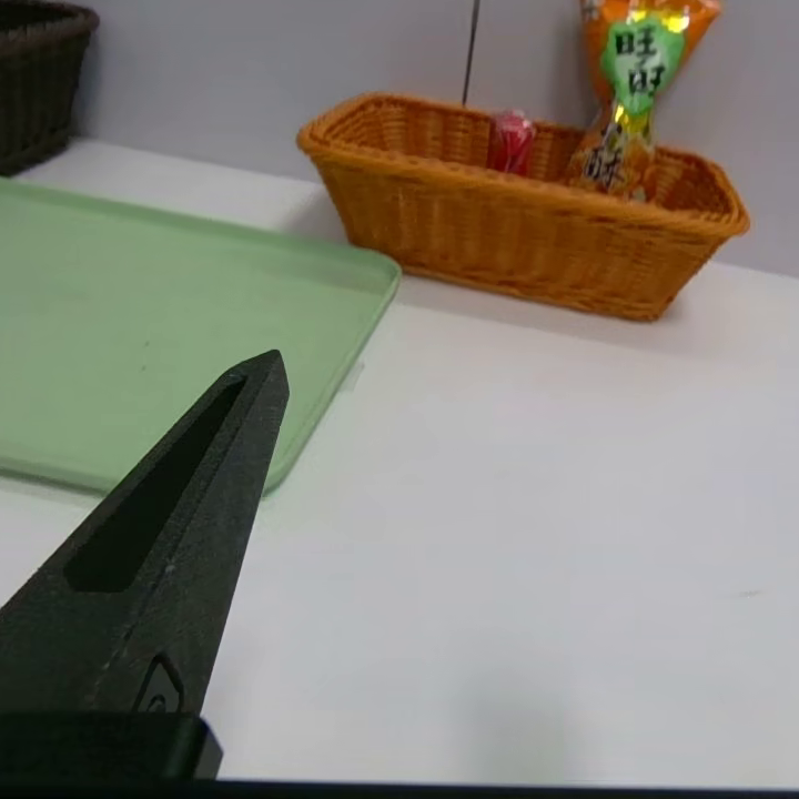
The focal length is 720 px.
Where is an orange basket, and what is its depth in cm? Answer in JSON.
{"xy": [524, 236], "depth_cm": 46.1}
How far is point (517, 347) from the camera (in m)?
0.437
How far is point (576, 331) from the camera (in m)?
0.473
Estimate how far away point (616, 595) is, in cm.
28.0
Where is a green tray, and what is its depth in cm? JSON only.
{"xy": [17, 314], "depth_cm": 37.1}
